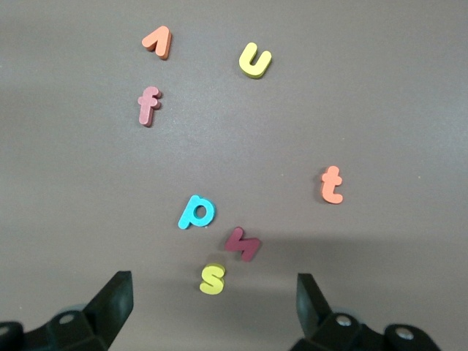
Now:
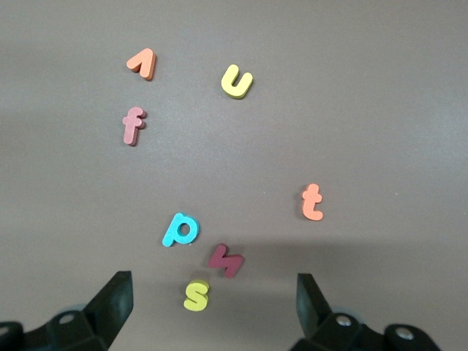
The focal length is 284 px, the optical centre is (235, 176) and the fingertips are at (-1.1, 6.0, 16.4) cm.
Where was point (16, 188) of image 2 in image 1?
[30, 169]
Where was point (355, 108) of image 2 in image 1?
[377, 88]
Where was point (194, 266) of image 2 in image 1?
[210, 249]
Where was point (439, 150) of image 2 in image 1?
[466, 132]
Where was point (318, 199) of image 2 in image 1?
[338, 182]
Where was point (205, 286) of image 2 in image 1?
[222, 269]
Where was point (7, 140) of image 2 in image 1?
[21, 120]
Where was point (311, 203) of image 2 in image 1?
[330, 186]
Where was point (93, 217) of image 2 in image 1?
[108, 199]
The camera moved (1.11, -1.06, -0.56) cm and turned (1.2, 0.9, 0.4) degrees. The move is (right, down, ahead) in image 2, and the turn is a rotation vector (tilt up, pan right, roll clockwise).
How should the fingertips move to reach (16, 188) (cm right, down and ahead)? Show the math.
In image 1: (30, 169)
Lens distortion: small
With the camera's turn undone = (30, 169) rotated by (-1.2, -0.9, -0.4) degrees = (23, 176)
Parallax in y = 176 - 188 = -12 px
Pixels from centre = 176 - 176 = 0 px
Depth = (focal length × move down - pixels from centre × move ahead) / parallax = (284 × (-1.06) - 0 × (-0.56)) / (-12) = (-301.04 - 0) / (-12) = -301.04 / (-12) = 25.1 cm
Right of the camera ≈ -19.7 cm
Down from the camera ≈ 1.0 cm
From the fingertips = (right, down, depth) - fingertips = (-19.7, 1.0, 25.1) - (-1.1, 6.0, 16.4) = (-18.6, -5.0, 8.7) cm
Would the fingertips close on that exact spot? no
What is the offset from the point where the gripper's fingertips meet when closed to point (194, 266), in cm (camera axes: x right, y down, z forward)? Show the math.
In image 1: (210, 249)
Lens distortion: small
With the camera's turn undone = (210, 249) rotated by (-1.2, -0.9, -0.4) degrees = (206, 256)
Parallax in x = 206 - 194 = 12 px
Pixels from centre = 206 - 235 = -29 px
Depth = (focal length × move right - pixels from centre × move ahead) / parallax = (284 × 1.11 - (-29) × (-0.56)) / 12 = (315.24 - 16.24) / 12 = 299 / 12 = 24.9 cm
Right of the camera = (x - centre x) × depth / focal length = (194 - 235) × 24.9 / 284 = -3.6 cm
Down from the camera = (y - centre y) × depth / focal length = (266 - 176) × 24.9 / 284 = 7.9 cm
From the fingertips = (right, down, depth) - fingertips = (-3.6, 7.9, 24.9) - (-1.1, 6.0, 16.4) = (-2.5, 1.9, 8.5) cm
Would the fingertips close on that exact spot? no
